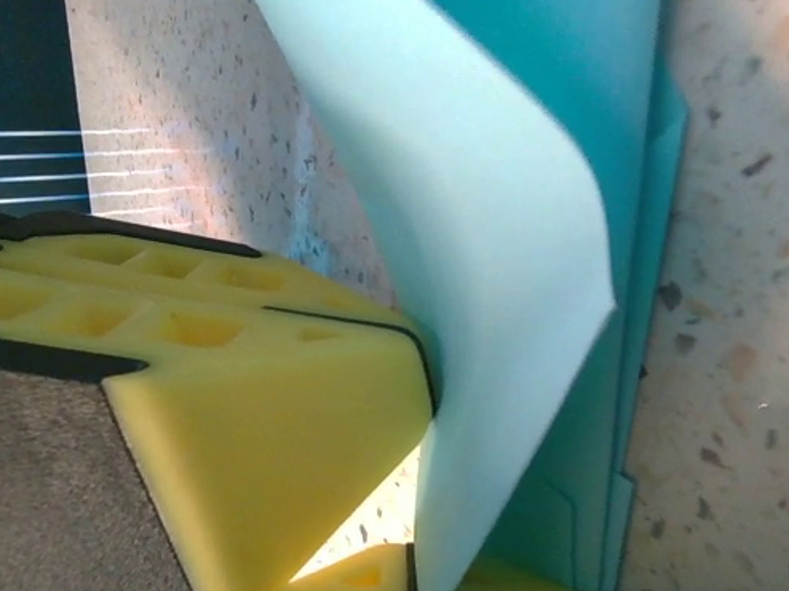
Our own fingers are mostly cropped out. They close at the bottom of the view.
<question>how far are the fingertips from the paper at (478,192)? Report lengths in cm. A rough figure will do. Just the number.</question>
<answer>6</answer>
